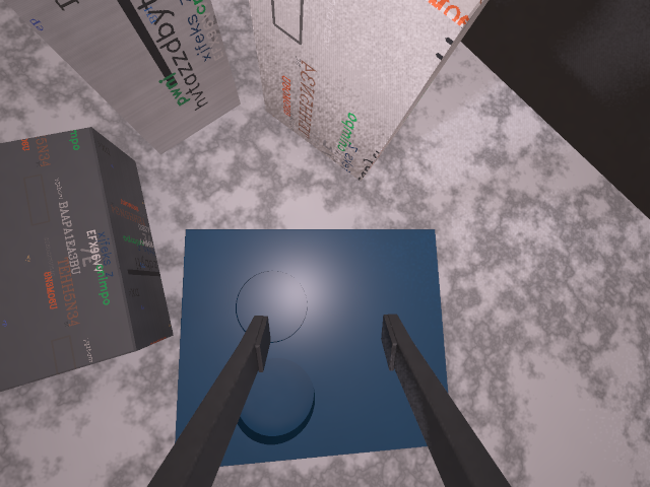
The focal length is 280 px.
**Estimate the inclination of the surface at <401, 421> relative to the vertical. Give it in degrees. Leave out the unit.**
90

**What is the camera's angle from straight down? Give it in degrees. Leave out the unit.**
11

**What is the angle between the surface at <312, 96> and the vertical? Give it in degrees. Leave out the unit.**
0

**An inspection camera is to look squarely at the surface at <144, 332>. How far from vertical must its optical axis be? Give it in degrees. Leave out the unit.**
90

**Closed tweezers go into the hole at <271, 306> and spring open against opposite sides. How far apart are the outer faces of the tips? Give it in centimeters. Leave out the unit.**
4.3

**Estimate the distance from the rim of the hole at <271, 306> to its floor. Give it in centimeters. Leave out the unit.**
0.3

